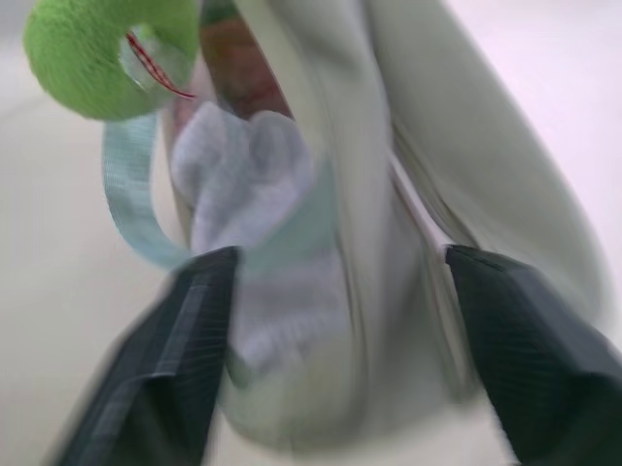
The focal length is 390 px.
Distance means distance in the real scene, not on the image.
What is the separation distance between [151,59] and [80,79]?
2.6 cm

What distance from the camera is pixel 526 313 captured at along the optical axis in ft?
0.22

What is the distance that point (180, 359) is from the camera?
61 mm

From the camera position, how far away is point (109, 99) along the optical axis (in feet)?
0.45

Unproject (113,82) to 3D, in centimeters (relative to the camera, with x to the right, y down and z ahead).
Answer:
(-6.8, -5.3, 13.4)

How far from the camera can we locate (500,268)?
0.08 metres

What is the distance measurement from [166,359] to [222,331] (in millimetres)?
20

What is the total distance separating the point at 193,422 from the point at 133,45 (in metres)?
0.13

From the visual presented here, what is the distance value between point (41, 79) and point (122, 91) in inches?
0.99

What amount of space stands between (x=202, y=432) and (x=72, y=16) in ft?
0.43

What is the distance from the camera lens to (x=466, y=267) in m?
0.09

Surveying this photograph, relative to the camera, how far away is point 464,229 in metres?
0.11

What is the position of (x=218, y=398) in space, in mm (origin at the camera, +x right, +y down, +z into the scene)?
(-18, 33, 77)

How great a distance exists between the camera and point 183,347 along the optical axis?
0.06 m

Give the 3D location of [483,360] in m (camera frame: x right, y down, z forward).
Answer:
(0.038, 0.027, 0.081)

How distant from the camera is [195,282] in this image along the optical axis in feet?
0.25

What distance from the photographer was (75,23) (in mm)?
122
